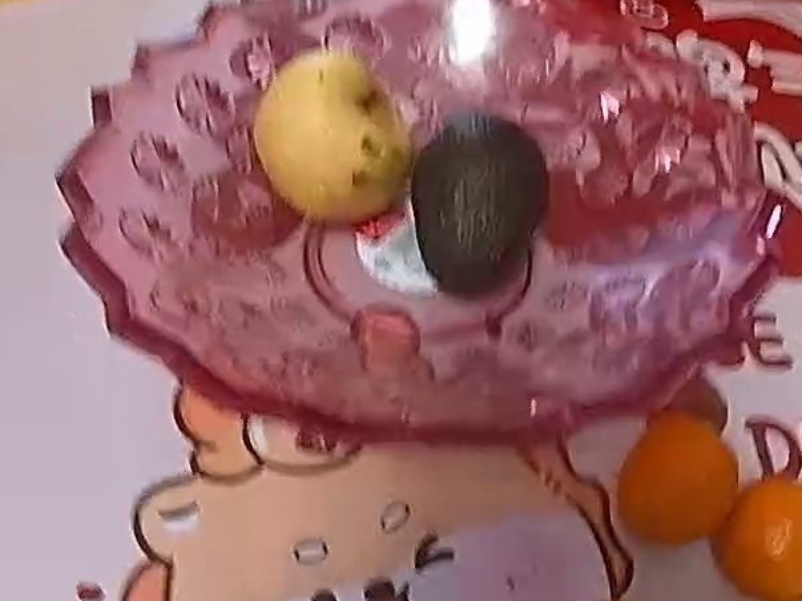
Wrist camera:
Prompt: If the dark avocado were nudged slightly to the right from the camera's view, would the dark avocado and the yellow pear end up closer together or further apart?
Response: further apart

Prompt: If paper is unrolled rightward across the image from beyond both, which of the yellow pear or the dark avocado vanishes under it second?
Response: the dark avocado

